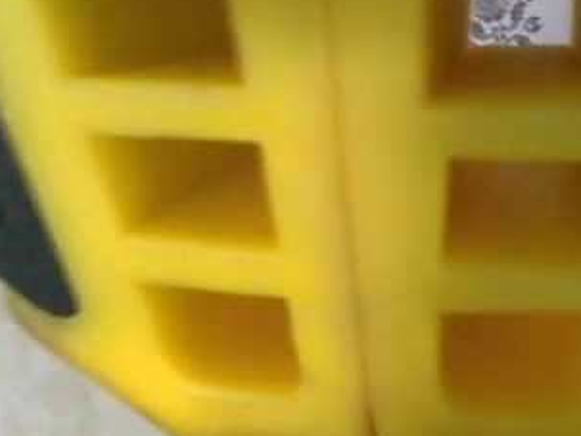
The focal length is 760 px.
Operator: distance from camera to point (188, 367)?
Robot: That's 2.1 in.
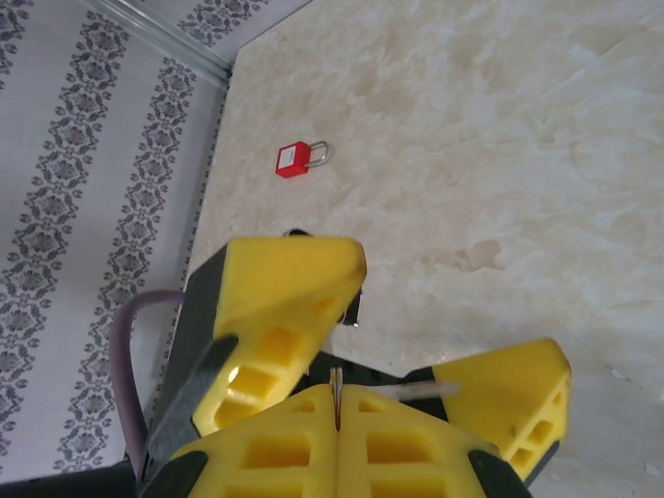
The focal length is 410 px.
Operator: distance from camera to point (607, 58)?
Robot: That's 12.4 in.
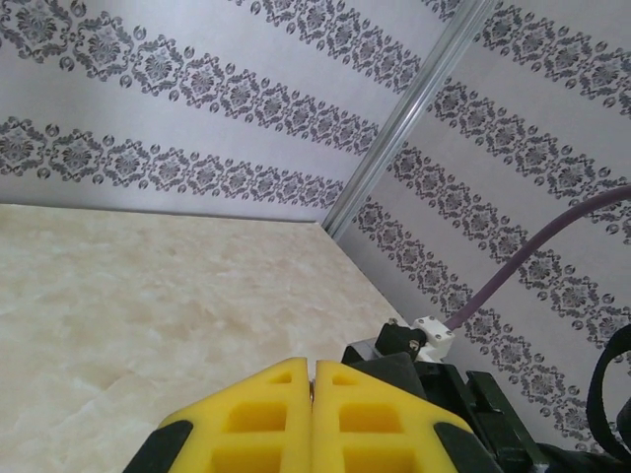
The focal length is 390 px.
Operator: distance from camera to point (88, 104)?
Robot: That's 17.0 in.
